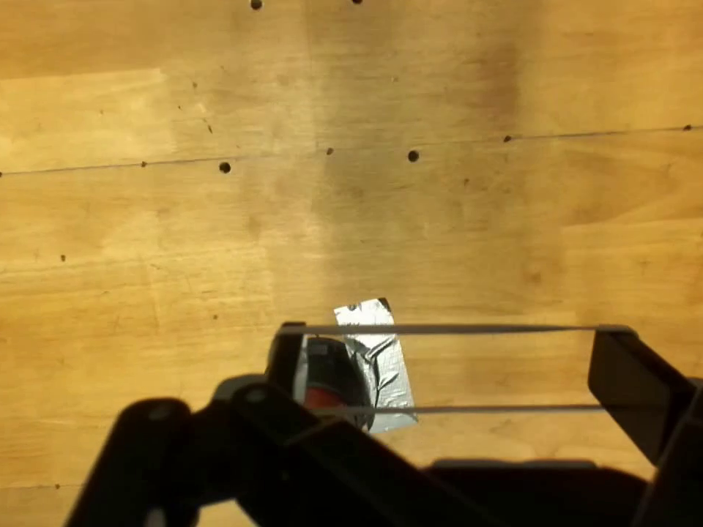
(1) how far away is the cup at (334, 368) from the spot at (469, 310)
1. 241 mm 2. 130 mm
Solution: 2. 130 mm
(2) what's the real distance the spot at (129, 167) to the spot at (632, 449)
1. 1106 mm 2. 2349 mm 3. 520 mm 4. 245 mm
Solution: 3. 520 mm
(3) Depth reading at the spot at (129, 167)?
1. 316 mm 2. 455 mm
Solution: 2. 455 mm
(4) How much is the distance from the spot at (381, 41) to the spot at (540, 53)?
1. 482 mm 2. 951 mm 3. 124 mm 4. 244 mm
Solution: 3. 124 mm
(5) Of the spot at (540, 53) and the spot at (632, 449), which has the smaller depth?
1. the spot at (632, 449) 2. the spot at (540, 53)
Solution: 2. the spot at (540, 53)
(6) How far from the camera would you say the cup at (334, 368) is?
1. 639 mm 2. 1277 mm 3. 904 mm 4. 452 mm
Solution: 4. 452 mm
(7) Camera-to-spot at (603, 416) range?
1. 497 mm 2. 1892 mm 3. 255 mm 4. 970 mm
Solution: 1. 497 mm
